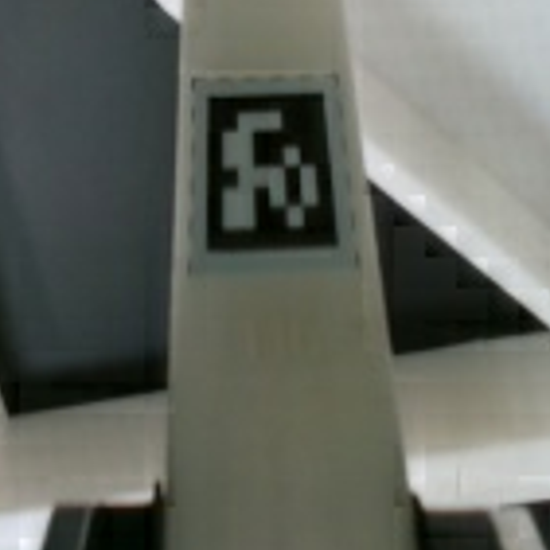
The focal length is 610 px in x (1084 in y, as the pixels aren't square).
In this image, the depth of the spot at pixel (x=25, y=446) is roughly 10 inches.
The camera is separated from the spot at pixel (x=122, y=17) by 8 inches.
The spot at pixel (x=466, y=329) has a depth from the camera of 10 inches.
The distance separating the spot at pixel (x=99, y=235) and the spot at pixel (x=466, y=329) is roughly 6 inches.
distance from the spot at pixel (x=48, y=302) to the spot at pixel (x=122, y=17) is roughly 3 inches
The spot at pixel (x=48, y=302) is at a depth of 10 inches.
